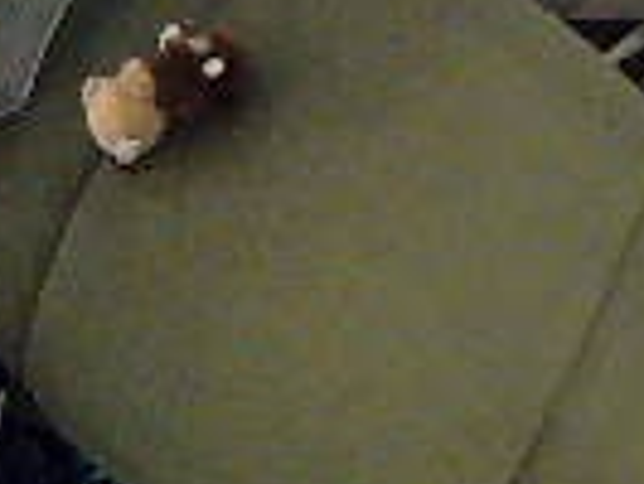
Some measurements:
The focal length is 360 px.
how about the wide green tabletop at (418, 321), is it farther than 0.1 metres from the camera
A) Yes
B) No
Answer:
A)
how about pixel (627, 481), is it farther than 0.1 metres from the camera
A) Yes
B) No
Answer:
A)
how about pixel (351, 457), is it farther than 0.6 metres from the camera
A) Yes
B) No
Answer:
B)
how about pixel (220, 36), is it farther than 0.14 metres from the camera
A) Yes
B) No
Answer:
A)
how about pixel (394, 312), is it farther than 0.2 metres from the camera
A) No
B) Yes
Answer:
B)
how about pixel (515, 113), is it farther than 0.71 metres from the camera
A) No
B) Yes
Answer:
A)
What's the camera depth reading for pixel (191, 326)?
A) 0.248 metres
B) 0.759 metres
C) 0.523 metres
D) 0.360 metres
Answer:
D)
